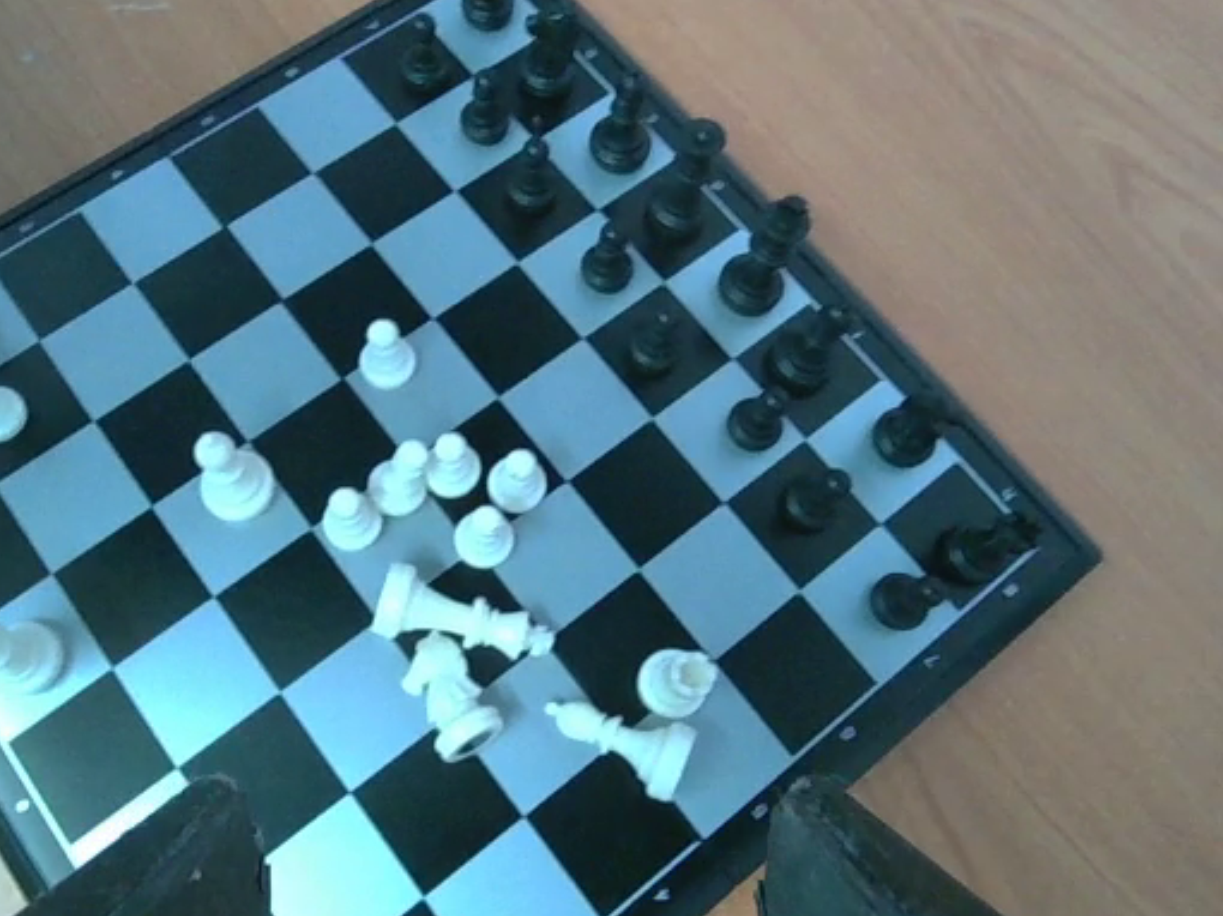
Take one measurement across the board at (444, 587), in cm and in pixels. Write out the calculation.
Physical size: about 27.9 cm
Edges: (75, 175), (720, 895)
Size in pixels = sqrt((720 - 75)^2 + (895 - 175)^2) = 967 px
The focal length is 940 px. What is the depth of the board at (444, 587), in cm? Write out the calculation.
Depth = focal length * physical size / size in pixels = 940 * 27.9 / 967 = 27.1 cm
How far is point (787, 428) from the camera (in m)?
0.271
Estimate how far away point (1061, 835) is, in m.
0.256
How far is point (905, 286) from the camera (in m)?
0.304
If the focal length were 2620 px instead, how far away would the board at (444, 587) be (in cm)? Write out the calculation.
Depth = focal length * physical size / size in pixels = 2620 * 27.9 / 967 = 75.6 cm
